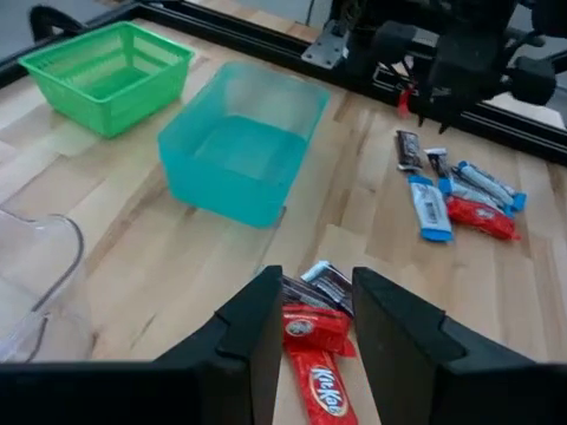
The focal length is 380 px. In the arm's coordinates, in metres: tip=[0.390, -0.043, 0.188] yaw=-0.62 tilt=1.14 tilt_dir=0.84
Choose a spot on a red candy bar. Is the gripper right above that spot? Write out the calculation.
Red candy bar: at (315, 353)
Where the gripper would land: below the image
Error right in the image ≈ 0.051 m
Error up in the image ≈ 0.061 m
Image right, in the arm's axes = (cos(yaw), sin(yaw)) = (cos(-0.62), sin(-0.62)) = (0.814, -0.581)
Image up, in the arm's axes = (-sin(yaw), cos(yaw)) = (0.581, 0.814)
Move = error right · image right + error up · image up = 0.051 · (0.814, -0.581) + 0.061 · (0.581, 0.814) = (0.077, 0.020) m
New position = tip + move = (0.390, -0.043) + (0.077, 0.020) = (0.467, -0.023) m
Length of the move = √(0.077² + 0.020²) = 0.080 m
Lined up (within 0.02 m)? 0.080 ≥ 0.02, so no
